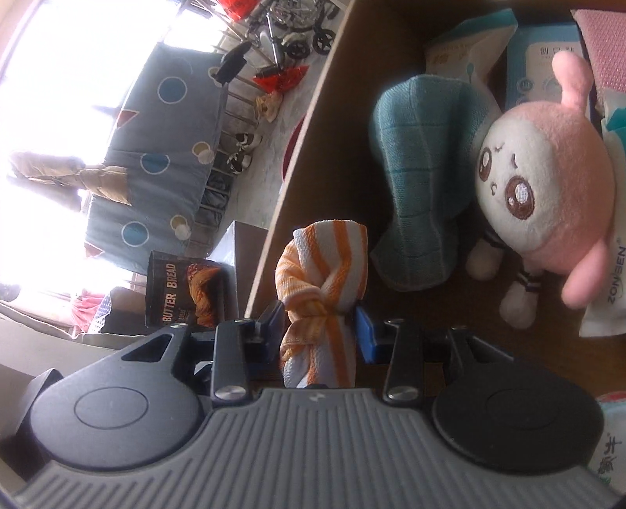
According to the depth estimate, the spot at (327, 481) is 0.04 meters from the camera.
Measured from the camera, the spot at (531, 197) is 0.13 meters away.
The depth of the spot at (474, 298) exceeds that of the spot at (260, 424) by 0.16 meters.
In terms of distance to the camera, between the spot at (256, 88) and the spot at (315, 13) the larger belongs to the spot at (256, 88).
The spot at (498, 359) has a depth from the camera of 0.07 meters.
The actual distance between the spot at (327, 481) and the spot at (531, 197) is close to 0.16 meters.
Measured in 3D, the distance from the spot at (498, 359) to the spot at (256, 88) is 2.70 meters.
